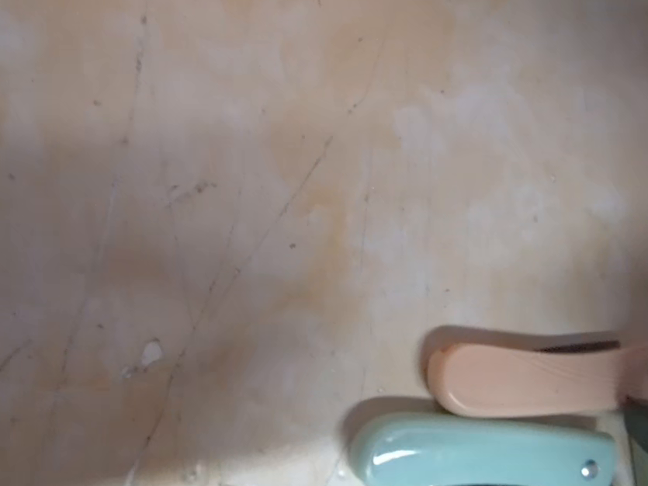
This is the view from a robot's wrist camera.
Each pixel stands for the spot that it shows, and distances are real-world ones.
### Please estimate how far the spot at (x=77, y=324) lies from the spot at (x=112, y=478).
4.1 centimetres.

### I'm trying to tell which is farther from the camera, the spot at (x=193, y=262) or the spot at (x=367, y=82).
The spot at (x=367, y=82).

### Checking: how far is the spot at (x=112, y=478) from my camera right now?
13.6 centimetres.

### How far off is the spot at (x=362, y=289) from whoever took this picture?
16.8 centimetres.

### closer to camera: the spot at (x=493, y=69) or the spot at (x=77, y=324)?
The spot at (x=77, y=324).

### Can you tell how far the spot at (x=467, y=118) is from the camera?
18.7 centimetres.

